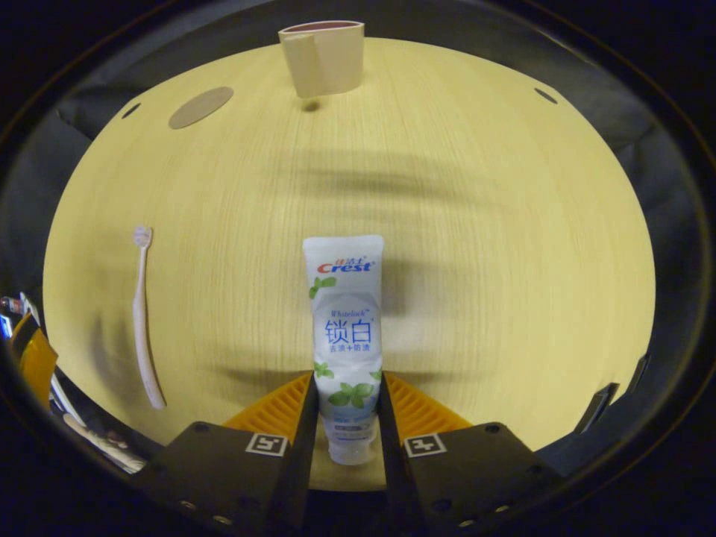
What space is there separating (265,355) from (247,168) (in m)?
0.161

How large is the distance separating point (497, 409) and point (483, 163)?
234 millimetres

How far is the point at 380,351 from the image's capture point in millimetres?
120

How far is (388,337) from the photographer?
14.4 centimetres

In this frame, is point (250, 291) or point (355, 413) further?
point (250, 291)

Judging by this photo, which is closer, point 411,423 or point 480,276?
point 411,423

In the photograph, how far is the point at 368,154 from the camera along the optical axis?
16.8 cm

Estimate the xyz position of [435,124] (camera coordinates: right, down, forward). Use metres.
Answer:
(0.075, -0.155, 0.179)

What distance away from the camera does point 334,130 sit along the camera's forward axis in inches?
6.81

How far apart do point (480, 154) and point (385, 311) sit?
0.581 ft

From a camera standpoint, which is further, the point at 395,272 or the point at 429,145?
the point at 429,145

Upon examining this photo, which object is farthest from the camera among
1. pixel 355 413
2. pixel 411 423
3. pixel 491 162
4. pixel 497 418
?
pixel 491 162

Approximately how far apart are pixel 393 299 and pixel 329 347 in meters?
0.054

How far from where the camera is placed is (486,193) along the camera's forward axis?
0.542 ft

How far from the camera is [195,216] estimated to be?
0.155 m

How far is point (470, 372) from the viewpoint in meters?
0.140

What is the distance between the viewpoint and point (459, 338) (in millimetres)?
144

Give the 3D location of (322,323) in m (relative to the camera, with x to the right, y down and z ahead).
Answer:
(-0.018, 0.032, 0.120)

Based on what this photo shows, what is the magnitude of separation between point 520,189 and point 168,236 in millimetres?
308

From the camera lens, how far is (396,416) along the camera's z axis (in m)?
0.089

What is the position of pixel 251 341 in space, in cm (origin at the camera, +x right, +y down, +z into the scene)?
(-7.0, 5.5, 14.1)

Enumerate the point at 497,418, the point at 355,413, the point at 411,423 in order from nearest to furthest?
the point at 411,423
the point at 355,413
the point at 497,418

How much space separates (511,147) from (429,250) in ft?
0.562
